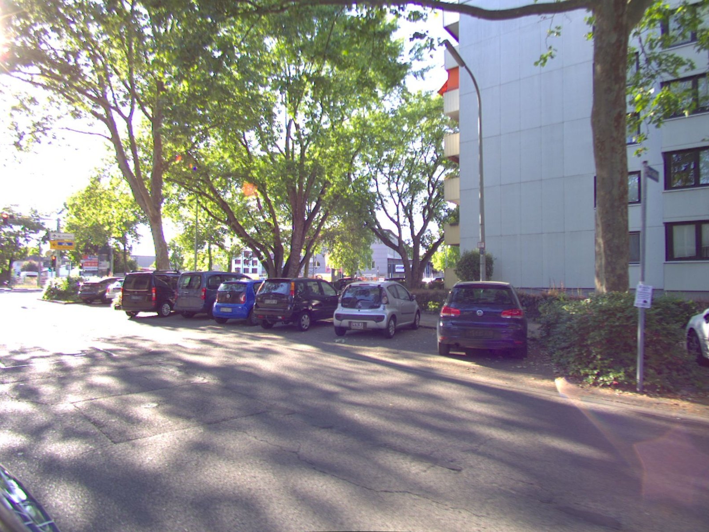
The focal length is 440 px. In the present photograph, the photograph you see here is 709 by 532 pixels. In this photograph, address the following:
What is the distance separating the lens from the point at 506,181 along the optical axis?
24110 millimetres

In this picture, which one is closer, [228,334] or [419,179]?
[228,334]

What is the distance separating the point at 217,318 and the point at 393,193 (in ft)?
94.4

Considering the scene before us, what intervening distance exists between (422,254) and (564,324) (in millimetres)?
37513

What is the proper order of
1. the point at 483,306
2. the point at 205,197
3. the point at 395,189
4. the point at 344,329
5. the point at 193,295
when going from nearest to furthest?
the point at 483,306
the point at 344,329
the point at 193,295
the point at 205,197
the point at 395,189

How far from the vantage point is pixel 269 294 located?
1304 centimetres

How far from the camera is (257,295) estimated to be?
44.1 feet

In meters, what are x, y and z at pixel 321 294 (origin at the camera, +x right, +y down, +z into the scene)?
(-1.03, 0.85, 13.74)

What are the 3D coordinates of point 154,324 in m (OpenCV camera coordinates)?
(-6.91, 1.95, 15.37)

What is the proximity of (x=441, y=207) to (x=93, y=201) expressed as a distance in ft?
98.8

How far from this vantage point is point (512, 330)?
25.9 ft

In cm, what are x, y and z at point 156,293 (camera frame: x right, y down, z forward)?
(-770, 104, 1729)

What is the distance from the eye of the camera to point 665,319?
650cm

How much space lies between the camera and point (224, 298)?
47.3 ft

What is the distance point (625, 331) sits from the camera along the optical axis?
21.1 ft

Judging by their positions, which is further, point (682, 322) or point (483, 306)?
point (483, 306)

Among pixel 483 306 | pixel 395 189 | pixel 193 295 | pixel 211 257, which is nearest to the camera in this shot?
pixel 483 306

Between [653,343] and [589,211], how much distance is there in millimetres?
17031

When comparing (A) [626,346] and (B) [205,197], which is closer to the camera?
(A) [626,346]

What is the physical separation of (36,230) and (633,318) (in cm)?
7371

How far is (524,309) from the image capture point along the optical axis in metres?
8.21

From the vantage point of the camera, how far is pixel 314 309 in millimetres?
13238

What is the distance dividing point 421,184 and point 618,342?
37.4m
